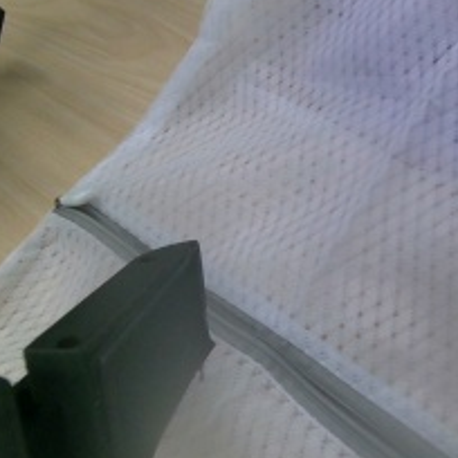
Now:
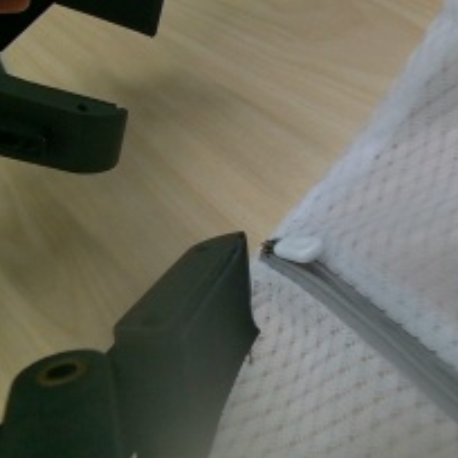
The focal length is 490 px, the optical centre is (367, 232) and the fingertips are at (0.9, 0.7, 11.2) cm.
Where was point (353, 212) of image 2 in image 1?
[128, 175]
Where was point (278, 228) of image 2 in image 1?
[71, 189]
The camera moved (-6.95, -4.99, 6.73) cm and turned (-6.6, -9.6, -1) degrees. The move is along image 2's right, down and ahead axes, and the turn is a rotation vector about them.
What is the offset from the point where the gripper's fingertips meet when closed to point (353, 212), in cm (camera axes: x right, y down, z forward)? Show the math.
In image 1: (128, 175)
Lens distortion: small
With the camera's turn undone = (128, 175) rotated by (6.6, 9.6, 1) degrees = (221, 119)
Shift in x = 221 - 353 = -132 px
Pixels from centre = 221 - 367 = -146 px
Depth = (focal length * move right - pixels from centre * move ahead) / shift = (490 * (-6.95) - (-146) * 6.73) / (-132) = (-3405.5 - (-982.58)) / (-132) = -2422.92 / (-132) = 18.4 cm
Right of the camera = (x - centre x) * depth / focal length = (353 - 367) * 18.4 / 490 = -0.5 cm
Down from the camera = (y - centre y) * depth / focal length = (212 - 232) * 18.4 / 490 = -0.8 cm
Offset = (right, down, depth) - fingertips = (-0.5, -0.8, 18.4) - (0.9, 0.7, 11.2) = (-1.4, -1.5, 7.2) cm
Between the fingers? no
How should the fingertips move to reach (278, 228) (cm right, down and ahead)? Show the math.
In image 1: (71, 189)
Lens distortion: small
With the camera's turn undone = (71, 189) rotated by (6.6, 9.6, 1) degrees = (171, 133)
Shift in x = 171 - 278 = -107 px
Pixels from centre = 171 - 367 = -196 px
Depth = (focal length * move right - pixels from centre * move ahead) / shift = (490 * (-6.95) - (-196) * 6.73) / (-107) = (-3405.5 - (-1319.08)) / (-107) = -2086.42 / (-107) = 19.5 cm
Right of the camera = (x - centre x) * depth / focal length = (278 - 367) * 19.5 / 490 = -3.5 cm
Down from the camera = (y - centre y) * depth / focal length = (228 - 232) * 19.5 / 490 = -0.2 cm
Offset = (right, down, depth) - fingertips = (-3.5, -0.2, 19.5) - (0.9, 0.7, 11.2) = (-4.4, -0.9, 8.3) cm
Between the fingers? no
